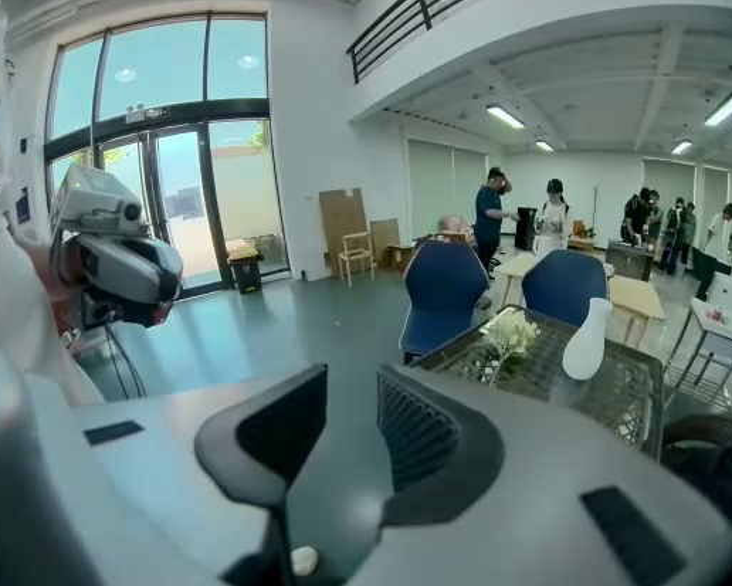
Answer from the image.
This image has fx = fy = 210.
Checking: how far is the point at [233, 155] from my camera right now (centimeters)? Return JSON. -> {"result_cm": 238.5}
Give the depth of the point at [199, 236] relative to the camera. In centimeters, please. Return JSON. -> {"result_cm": 253.0}
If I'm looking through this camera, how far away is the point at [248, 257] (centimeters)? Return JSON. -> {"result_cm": 266.2}
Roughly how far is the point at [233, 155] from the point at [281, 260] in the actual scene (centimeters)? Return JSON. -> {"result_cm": 178.5}
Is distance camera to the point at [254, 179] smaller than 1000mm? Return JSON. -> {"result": false}
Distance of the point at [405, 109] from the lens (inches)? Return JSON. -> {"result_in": 115.1}
